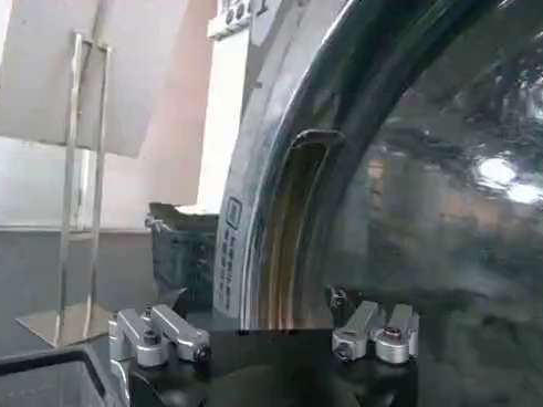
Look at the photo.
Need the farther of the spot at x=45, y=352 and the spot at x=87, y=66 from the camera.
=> The spot at x=87, y=66
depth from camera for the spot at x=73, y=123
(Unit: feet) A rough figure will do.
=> 4 ft
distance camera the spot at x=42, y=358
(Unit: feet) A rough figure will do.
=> 2 ft
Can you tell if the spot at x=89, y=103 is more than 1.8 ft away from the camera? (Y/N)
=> Y
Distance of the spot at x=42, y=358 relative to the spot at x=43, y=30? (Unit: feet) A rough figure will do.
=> 3 ft
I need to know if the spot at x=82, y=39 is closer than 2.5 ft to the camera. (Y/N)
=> N
